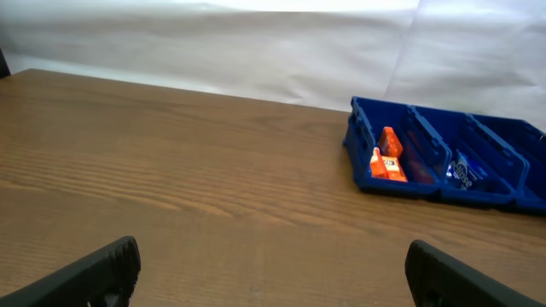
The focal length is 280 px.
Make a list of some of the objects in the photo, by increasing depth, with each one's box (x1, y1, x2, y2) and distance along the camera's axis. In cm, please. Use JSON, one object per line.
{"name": "blue plastic bin", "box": [415, 107, 529, 206], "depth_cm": 37.0}
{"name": "blue plastic bin", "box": [344, 96, 450, 197], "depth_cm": 39.0}
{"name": "orange snack box", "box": [370, 148, 388, 179], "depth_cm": 39.6}
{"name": "orange snack box", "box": [382, 156, 407, 182], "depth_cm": 39.6}
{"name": "dark blue snack package", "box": [446, 149, 491, 191], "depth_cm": 40.2}
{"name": "orange snack box", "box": [379, 126, 403, 159], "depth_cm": 43.2}
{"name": "blue plastic bin", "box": [475, 115, 546, 212], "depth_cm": 44.5}

